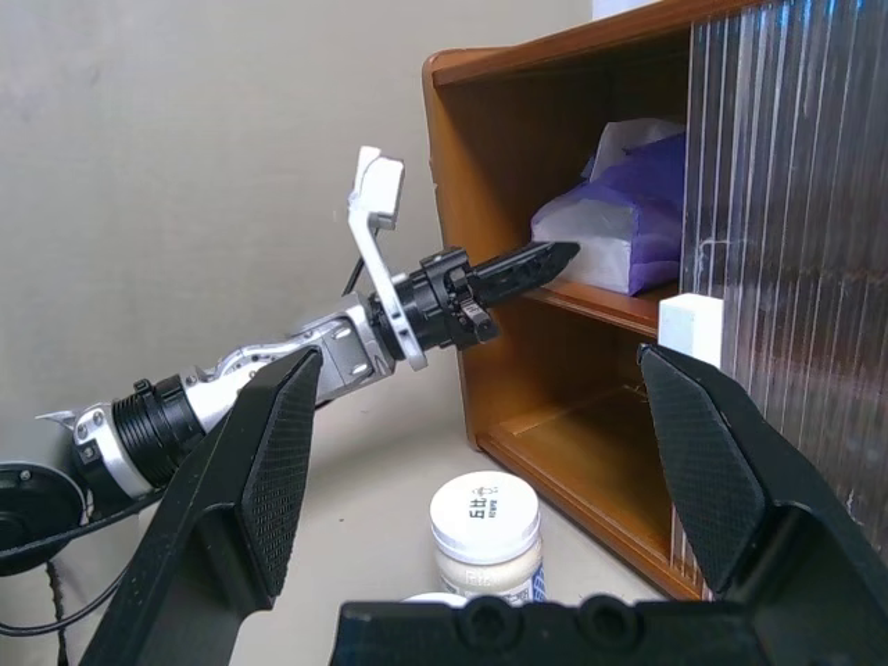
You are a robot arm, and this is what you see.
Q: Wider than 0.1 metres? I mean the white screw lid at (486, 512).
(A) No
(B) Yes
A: (A) No
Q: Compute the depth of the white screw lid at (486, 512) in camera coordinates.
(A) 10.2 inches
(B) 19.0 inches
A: (A) 10.2 inches
